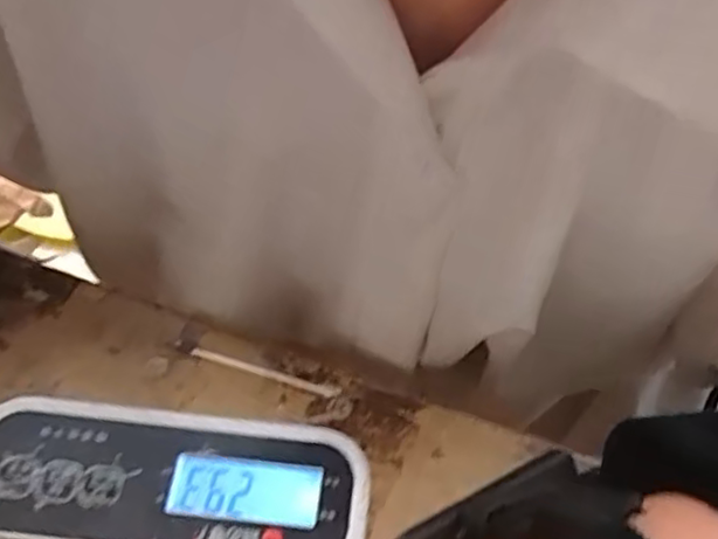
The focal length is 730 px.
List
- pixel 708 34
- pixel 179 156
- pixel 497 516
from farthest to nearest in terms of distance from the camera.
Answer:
1. pixel 179 156
2. pixel 497 516
3. pixel 708 34

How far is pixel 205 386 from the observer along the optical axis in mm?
302

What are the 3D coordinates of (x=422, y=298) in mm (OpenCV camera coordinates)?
(24, 11, 278)

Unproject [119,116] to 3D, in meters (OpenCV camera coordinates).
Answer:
(-0.090, -0.058, 0.278)

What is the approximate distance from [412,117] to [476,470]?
0.14 metres

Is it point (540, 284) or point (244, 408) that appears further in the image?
point (244, 408)

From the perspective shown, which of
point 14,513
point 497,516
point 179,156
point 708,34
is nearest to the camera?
point 708,34

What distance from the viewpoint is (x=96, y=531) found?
25.5cm

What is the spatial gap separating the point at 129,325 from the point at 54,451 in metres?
0.06

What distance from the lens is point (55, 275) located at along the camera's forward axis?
1.079ft

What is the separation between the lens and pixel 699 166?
0.23 metres

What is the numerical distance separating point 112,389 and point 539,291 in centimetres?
17.3

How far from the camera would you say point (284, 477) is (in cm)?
26.5

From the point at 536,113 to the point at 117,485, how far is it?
0.631ft

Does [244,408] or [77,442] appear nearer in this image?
[77,442]

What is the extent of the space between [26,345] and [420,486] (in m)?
0.17

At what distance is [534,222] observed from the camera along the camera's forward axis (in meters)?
0.24

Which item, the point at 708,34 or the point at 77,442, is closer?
the point at 708,34

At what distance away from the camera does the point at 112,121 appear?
0.28 meters

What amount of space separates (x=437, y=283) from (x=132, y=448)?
127 mm

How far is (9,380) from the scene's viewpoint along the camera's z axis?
0.30 meters

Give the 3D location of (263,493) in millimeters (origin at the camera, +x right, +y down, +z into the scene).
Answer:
(-34, 81, 263)

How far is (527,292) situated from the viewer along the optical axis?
0.840 ft
